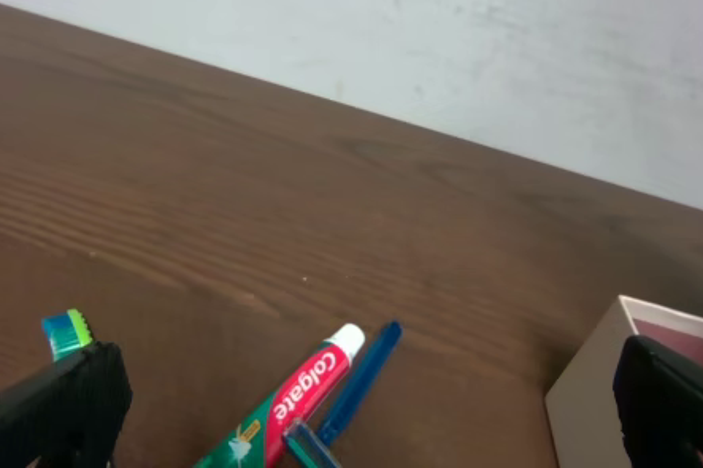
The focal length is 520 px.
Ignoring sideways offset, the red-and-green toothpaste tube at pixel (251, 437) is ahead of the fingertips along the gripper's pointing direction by 90 millimeters.
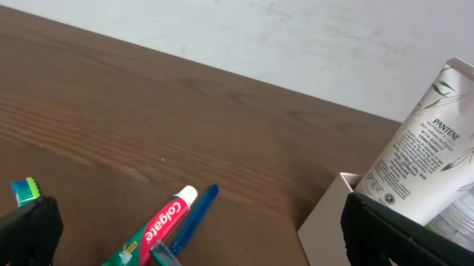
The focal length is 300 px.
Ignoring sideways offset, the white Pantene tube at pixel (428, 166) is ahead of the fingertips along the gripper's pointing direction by 93 millimeters.
